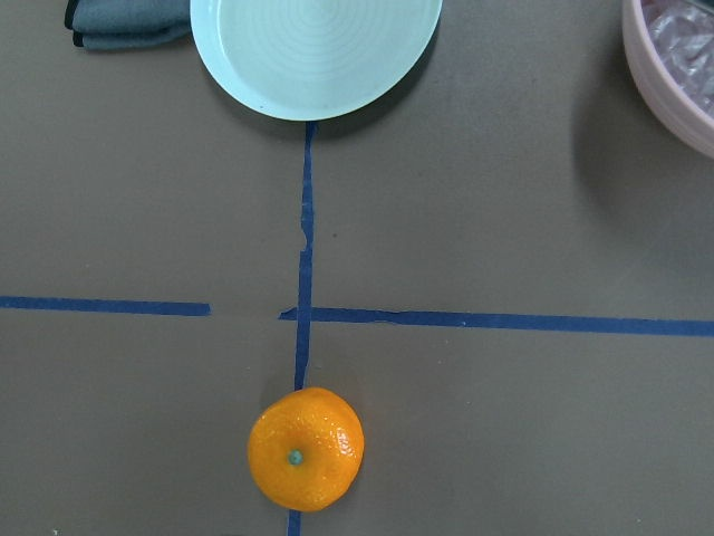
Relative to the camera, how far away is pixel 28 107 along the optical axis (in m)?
0.423

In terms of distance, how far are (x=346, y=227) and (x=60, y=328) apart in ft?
0.790

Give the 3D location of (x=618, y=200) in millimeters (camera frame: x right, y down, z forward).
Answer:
(173, -44, 342)

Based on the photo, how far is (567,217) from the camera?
1.140ft

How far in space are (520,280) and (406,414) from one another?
121 mm

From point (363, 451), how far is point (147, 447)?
167 mm

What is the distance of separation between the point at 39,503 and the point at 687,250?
0.505 meters

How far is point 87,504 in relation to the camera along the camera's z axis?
393 mm

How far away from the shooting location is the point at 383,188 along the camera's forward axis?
0.370 meters

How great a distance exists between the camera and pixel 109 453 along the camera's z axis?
392mm

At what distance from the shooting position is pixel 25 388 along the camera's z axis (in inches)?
16.04

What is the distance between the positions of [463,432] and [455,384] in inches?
1.28

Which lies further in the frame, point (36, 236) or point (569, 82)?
point (36, 236)

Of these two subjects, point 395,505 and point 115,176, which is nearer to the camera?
point 395,505

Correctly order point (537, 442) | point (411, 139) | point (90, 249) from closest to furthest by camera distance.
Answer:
point (537, 442)
point (411, 139)
point (90, 249)

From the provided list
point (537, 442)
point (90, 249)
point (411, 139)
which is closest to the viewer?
point (537, 442)

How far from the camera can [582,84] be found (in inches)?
13.80

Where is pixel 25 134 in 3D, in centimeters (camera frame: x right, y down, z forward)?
(-27.3, -10.8, 42.2)

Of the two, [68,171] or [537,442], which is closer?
[537,442]

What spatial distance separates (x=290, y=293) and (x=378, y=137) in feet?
0.424

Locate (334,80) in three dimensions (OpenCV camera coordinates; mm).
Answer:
(-18, -135, 375)

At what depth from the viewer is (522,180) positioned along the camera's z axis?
1.160 ft

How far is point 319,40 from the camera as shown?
0.381m
